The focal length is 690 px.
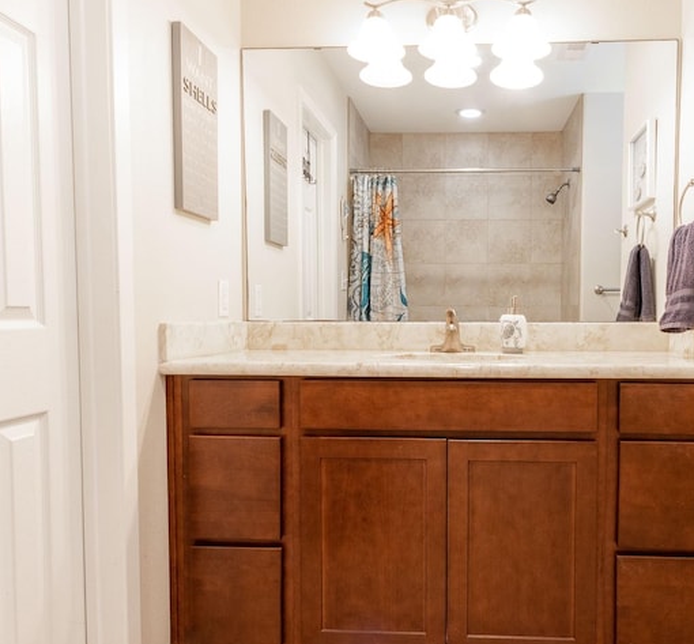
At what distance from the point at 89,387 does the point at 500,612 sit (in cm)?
121

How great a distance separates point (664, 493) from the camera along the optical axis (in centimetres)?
179

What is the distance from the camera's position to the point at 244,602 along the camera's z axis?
187 cm

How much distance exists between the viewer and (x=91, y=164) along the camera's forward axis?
1.53m

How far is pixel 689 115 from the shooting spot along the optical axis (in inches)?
87.3

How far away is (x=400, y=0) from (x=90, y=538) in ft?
6.50

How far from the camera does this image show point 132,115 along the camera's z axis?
1.64 metres

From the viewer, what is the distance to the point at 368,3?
2.40 metres

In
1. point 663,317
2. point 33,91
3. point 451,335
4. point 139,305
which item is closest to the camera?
point 33,91

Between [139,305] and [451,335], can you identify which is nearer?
[139,305]

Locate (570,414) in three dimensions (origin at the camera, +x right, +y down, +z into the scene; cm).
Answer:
(59, 24, 181)

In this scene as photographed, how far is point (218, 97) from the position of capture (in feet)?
7.28

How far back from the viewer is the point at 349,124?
2.46m

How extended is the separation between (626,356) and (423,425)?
0.83m

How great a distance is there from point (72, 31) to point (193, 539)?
51.4 inches

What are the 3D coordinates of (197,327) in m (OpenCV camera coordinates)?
(-0.44, 0.02, 2.02)

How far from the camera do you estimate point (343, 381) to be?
6.07 ft

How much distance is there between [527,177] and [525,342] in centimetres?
57

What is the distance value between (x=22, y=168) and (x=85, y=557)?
34.6 inches

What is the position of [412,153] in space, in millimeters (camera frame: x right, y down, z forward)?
(235, -600, 2452)

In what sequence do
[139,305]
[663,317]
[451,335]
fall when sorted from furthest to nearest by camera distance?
1. [451,335]
2. [663,317]
3. [139,305]

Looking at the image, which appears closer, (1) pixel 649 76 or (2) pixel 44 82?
(2) pixel 44 82

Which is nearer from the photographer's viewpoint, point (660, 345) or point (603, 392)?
point (603, 392)
